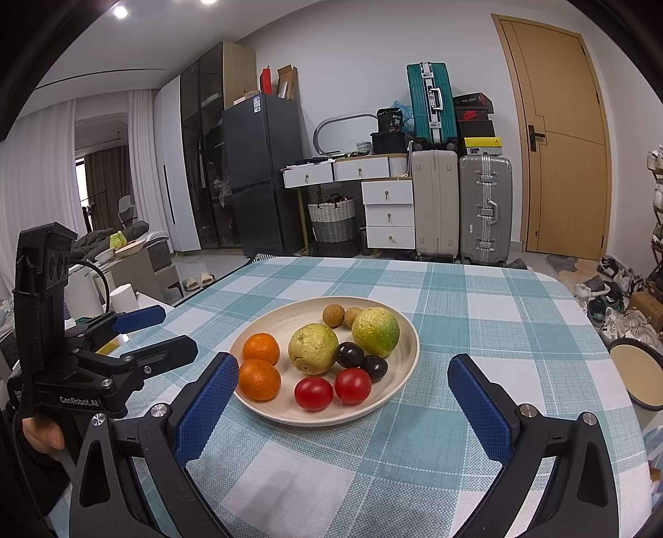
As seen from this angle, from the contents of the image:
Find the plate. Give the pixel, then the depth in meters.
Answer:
(408,331), 0.280 meters

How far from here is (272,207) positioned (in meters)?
2.115

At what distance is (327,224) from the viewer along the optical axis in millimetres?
2018

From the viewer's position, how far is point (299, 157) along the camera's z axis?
220.4 cm

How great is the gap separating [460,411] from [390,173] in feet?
5.756

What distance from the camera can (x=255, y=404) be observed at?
0.696ft

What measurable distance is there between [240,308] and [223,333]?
0.257ft

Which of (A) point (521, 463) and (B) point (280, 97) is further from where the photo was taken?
(B) point (280, 97)

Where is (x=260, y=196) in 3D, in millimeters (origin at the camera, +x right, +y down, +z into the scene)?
(-753, -810, 2115)

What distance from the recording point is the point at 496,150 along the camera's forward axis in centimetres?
136.9

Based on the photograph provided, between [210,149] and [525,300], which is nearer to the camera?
[525,300]

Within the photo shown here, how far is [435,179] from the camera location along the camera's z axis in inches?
61.64

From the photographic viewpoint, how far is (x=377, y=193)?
69.21 inches

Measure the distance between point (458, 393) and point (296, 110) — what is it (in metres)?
2.691

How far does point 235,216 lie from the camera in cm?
253.8

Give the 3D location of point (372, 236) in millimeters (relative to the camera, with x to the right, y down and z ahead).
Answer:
(225, -387, 1934)

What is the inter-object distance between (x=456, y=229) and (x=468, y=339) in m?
1.603

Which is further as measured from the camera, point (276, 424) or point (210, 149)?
point (210, 149)
